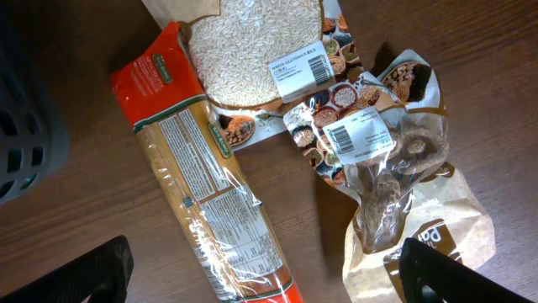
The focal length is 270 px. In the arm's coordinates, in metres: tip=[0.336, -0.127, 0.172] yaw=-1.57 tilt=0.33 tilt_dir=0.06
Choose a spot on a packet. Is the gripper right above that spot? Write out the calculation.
Packet: at (217, 209)
Where the gripper would land: (270, 166)
Gap right in the image ≈ -0.045 m
Gap up in the image ≈ -0.031 m
Image right, in the arm's axes = (cos(yaw), sin(yaw)) = (cos(-1.57), sin(-1.57)) = (0.001, -1.000)
Image up, in the arm's axes = (-sin(yaw), cos(yaw)) = (1.000, 0.001)
Move = gap right × image right + gap up × image up = -0.045 × (0.001, -1.000) + (-0.031) × (1.000, 0.001) = (-0.031, 0.045) m
New position = tip + move = (0.336, -0.127) + (-0.031, 0.045) = (0.305, -0.082) m
Distance to move = √((-0.031)² + 0.045²) = 0.055 m
Lined up (within 0.02 m)? 0.055 ≥ 0.02, so no
